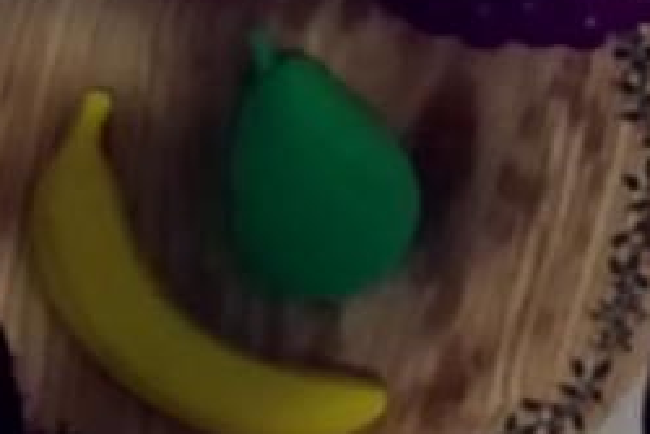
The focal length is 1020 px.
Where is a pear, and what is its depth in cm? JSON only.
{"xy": [323, 180], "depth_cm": 30.9}
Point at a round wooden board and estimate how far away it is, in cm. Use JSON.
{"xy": [45, 14], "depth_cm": 33.8}
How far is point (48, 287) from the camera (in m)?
0.32
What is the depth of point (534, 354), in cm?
36.1
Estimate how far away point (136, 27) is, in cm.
34.7
